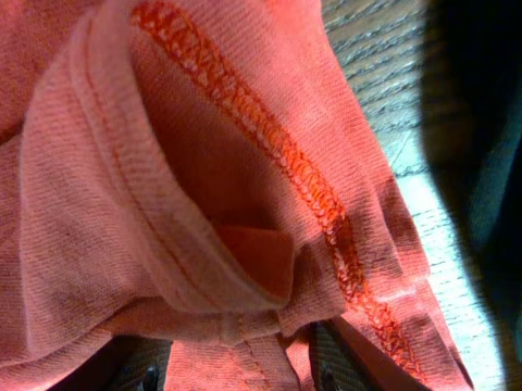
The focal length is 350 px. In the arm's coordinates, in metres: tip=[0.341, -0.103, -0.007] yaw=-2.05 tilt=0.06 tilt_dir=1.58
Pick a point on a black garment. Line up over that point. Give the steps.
Black garment: pixel (518, 39)
Where the gripper would land: (237, 323)
Error right in the picture ≈ 0.043 m
Error up in the picture ≈ 0.071 m
Picture right, in the arm's axes = (cos(yaw), sin(yaw)) = (cos(-2.05), sin(-2.05)) = (-0.461, -0.887)
Picture up, in the arm's axes = (-sin(yaw), cos(yaw)) = (0.887, -0.461)
Move = error right × picture right + error up × picture up = 0.043 × (-0.461, -0.887) + 0.071 × (0.887, -0.461) = (0.043, -0.071) m
Goal = tip + move = (0.341, -0.103) + (0.043, -0.071) = (0.384, -0.174) m
Distance to move = √(0.043² + (-0.071)²) = 0.083 m
Lined up to begin with (within 0.02 m)? 0.083 ≥ 0.02, so no
